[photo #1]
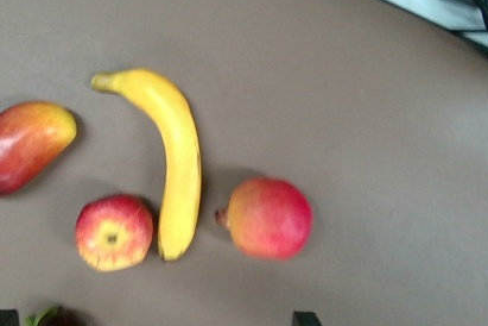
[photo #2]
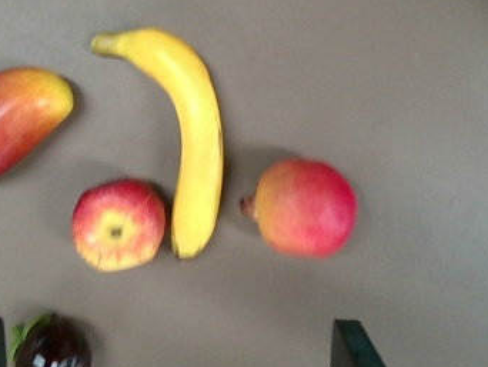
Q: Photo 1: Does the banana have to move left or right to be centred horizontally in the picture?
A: Right
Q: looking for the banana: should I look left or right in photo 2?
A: Left
